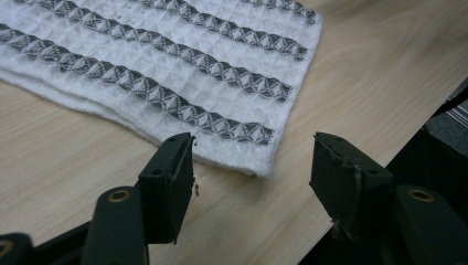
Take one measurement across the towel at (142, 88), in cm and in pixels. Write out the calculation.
True size: about 15.4 cm
Endpoints: (25, 88), (299, 88)
Size in the image = 299 - 25 = 274 px
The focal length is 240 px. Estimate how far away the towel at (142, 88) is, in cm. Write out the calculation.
Depth = focal length * true size / size in the image = 240 * 15.4 / 274 = 13.5 cm
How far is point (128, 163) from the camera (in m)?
0.116
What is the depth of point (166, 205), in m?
0.066
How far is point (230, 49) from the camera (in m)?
0.155
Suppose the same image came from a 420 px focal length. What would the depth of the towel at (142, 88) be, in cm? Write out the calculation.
Depth = focal length * true size / size in the image = 420 * 15.4 / 274 = 23.6 cm
